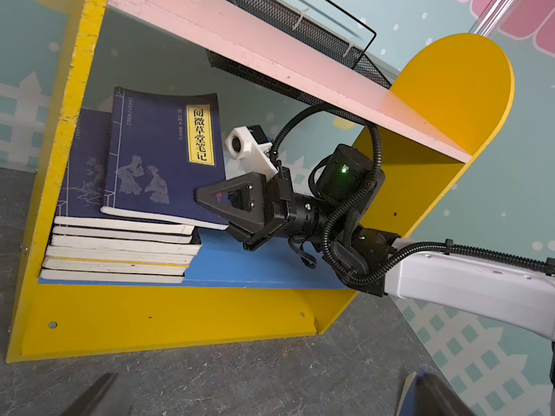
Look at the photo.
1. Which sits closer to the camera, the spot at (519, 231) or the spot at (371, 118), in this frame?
spot at (371, 118)
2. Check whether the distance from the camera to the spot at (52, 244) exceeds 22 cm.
Yes.
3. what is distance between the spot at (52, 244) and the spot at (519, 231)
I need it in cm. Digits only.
85.5
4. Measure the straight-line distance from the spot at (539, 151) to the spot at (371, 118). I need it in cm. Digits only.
59.8
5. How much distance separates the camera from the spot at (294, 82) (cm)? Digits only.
31.1
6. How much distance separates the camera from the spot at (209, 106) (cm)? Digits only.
46.2
